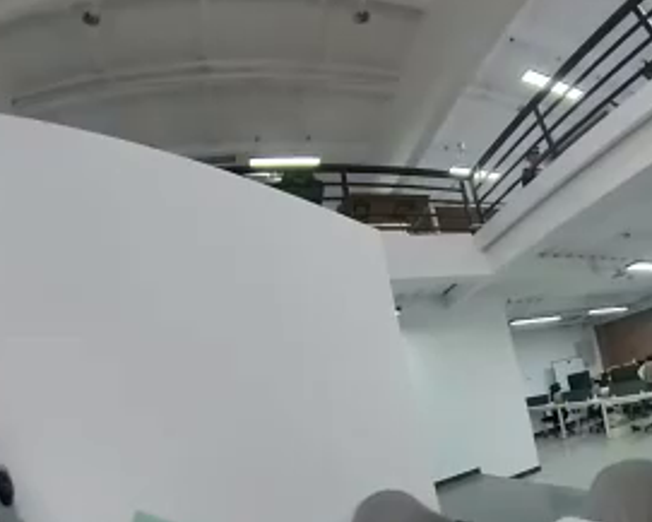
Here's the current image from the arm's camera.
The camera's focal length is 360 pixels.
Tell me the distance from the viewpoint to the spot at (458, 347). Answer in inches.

183.3

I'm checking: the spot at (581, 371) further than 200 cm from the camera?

yes

